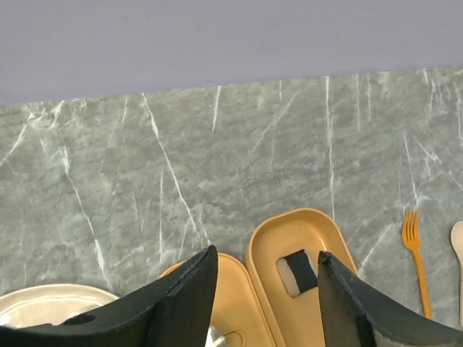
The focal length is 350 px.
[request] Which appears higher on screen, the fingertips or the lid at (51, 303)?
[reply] The fingertips
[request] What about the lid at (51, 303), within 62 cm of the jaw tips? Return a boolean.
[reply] True
